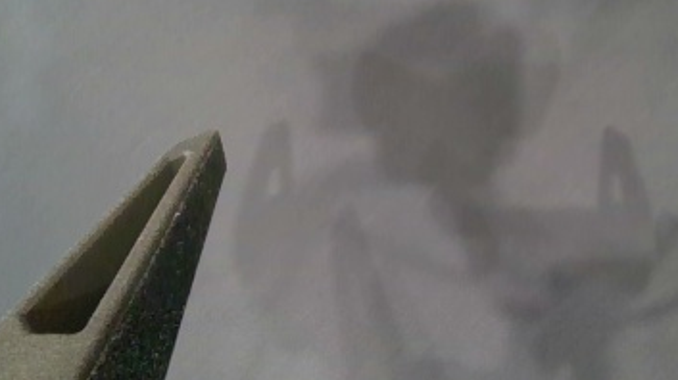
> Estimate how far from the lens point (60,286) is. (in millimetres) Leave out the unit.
89
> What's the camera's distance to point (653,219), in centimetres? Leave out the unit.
18.9
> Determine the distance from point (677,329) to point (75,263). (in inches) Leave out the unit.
7.3
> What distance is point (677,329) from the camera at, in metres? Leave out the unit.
0.197
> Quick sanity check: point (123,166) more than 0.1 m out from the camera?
yes
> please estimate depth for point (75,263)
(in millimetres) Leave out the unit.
92
